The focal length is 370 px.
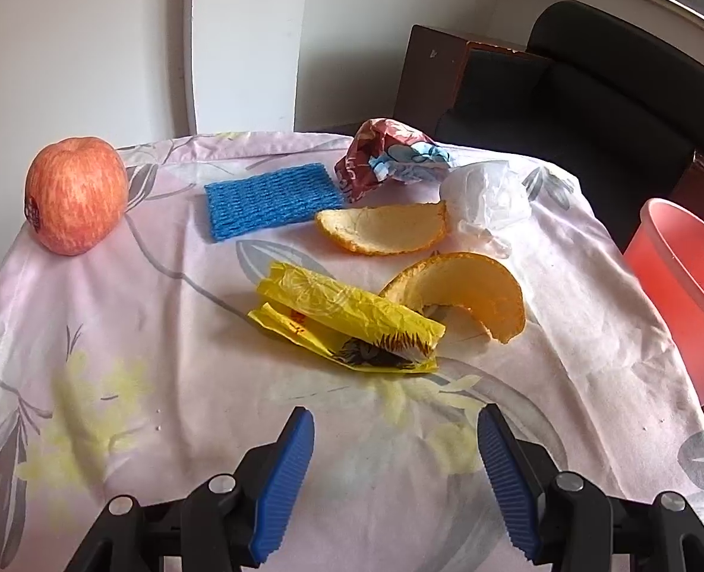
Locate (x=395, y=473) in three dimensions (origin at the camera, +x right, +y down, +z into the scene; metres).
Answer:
(0.017, 0.077, 0.137)

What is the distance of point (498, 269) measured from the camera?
0.563ft

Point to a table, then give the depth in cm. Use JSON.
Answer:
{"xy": [341, 512], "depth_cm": 12.4}

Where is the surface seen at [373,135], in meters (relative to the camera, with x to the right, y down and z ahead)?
(0.011, -0.092, 0.210)

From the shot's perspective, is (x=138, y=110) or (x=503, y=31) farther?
(x=503, y=31)

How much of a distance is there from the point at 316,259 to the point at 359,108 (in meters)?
1.277

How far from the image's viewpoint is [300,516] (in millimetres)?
122

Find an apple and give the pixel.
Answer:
(76, 193)

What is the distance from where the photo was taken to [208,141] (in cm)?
28.2

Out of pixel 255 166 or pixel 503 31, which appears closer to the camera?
pixel 255 166

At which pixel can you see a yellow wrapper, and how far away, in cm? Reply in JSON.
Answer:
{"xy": [341, 322], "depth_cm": 16.6}

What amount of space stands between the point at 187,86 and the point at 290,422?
35.23 inches

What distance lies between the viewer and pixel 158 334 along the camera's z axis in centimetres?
17.1

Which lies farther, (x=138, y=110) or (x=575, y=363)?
(x=138, y=110)

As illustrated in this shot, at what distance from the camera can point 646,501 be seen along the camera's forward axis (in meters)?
0.118

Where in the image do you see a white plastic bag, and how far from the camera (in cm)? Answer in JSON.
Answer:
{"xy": [488, 196], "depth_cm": 19.8}

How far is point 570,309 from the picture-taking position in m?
0.212

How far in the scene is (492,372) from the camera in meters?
0.176

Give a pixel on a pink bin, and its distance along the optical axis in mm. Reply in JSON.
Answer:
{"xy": [692, 298], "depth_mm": 191}

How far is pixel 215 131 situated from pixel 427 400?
871 millimetres

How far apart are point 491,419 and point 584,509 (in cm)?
4.6

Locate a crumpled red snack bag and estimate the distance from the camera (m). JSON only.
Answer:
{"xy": [386, 155], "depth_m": 0.224}

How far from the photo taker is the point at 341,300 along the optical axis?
6.64 inches
